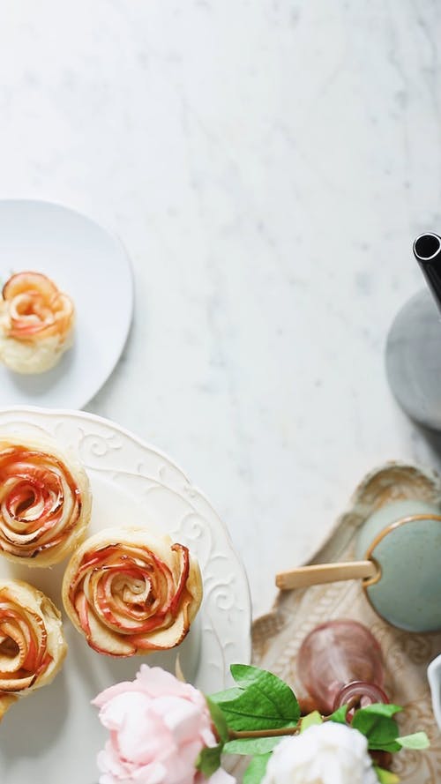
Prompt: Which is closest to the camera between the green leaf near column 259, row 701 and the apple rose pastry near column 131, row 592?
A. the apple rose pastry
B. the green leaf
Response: B

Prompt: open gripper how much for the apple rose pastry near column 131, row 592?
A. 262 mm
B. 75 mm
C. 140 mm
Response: B

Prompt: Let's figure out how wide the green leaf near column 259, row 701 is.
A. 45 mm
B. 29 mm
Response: B

